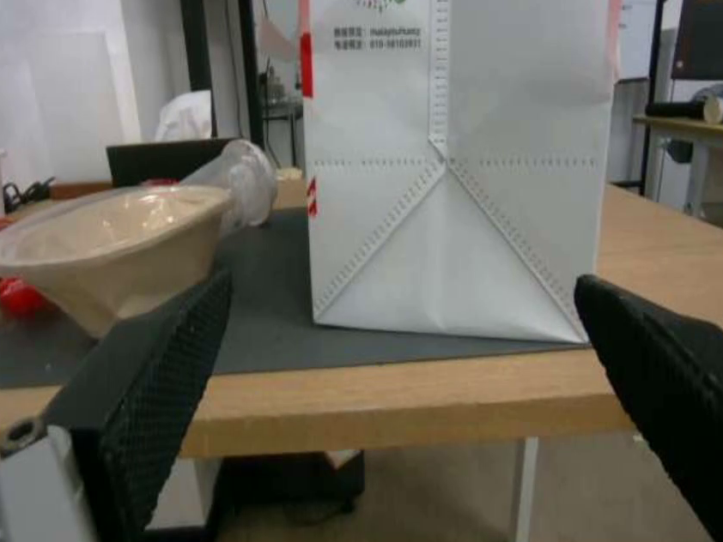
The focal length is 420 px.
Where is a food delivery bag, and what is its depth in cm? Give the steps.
Pixel: (451, 144)
Endpoints: (305, 149), (607, 149)
Size in the image = 607 - 305 = 302 px
True size: about 18.1 cm
Distance = focal length * true size / size in the image = 420 * 18.1 / 302 = 25.2 cm
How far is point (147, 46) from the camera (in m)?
0.83
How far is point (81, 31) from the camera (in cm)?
75.5
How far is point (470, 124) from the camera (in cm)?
25.1
